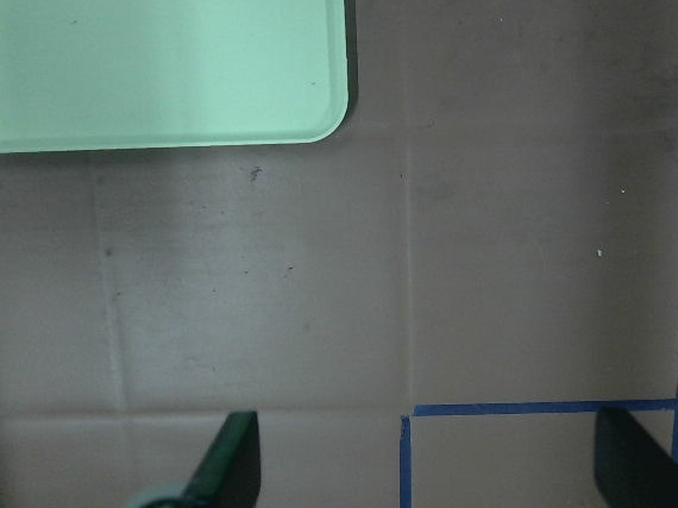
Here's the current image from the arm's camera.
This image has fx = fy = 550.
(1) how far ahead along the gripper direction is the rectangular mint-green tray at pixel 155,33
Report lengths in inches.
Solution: 10.8 inches
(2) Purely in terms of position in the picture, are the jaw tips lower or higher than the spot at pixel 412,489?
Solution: higher
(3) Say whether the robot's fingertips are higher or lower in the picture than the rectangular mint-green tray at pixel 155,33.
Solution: lower
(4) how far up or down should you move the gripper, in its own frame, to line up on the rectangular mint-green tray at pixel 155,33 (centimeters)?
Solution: 17.4 centimeters up
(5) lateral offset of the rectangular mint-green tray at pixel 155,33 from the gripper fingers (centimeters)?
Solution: 18.7 centimeters to the left
